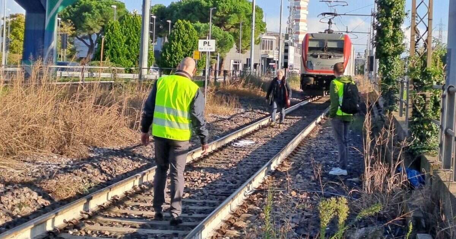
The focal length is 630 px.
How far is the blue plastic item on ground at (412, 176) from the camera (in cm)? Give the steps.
Edges: (399, 166), (418, 187)
Actual size ≈ 36.2 cm
Size in the image = sqrt((418 - 399)^2 + (187 - 166)^2) = 28 px
Distance = focal length * actual size / size in the image = 630 * 36.2 / 28 = 814.5 cm
